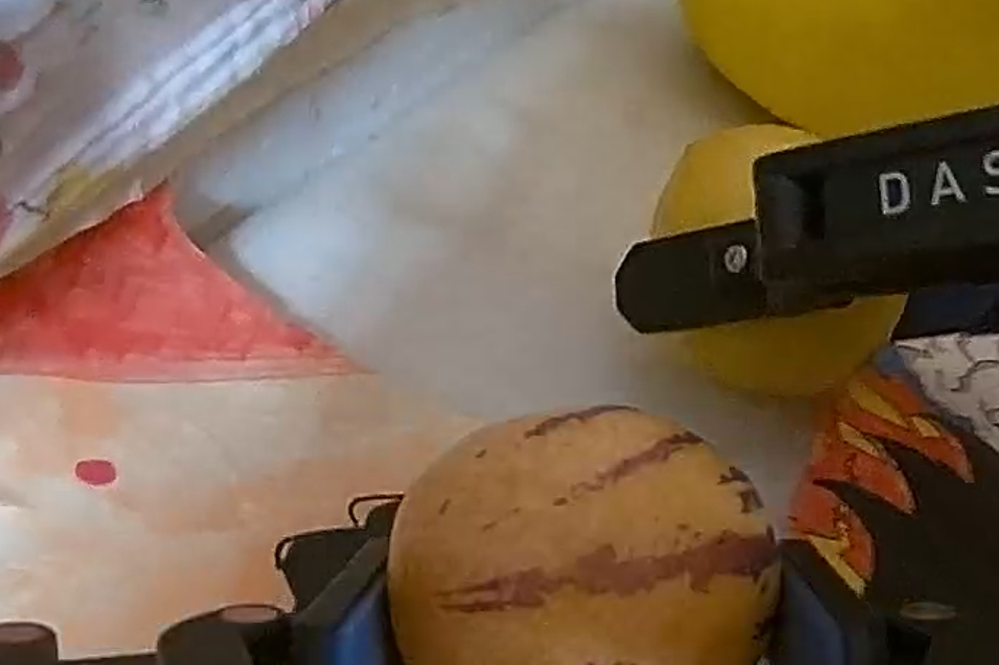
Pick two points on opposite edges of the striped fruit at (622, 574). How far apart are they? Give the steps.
Actual size ≈ 4.6 cm
Edges: (391, 611), (773, 551)
Size in pixels = sqrt((773 - 391)^2 + (611 - 551)^2) = 387 px
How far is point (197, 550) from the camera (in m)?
0.18
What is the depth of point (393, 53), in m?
0.30
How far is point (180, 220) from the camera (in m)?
0.23
